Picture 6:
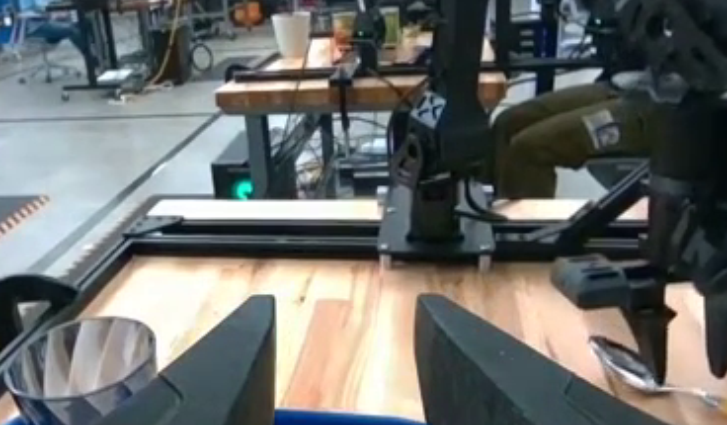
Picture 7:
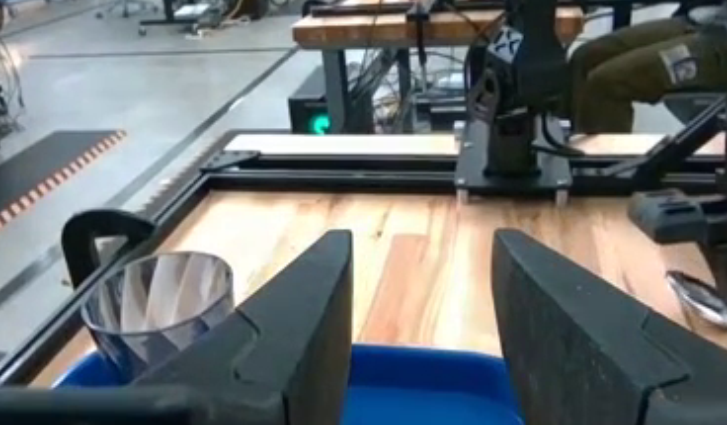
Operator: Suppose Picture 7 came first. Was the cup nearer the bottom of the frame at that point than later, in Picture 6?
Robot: no
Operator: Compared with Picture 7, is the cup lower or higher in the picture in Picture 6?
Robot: lower
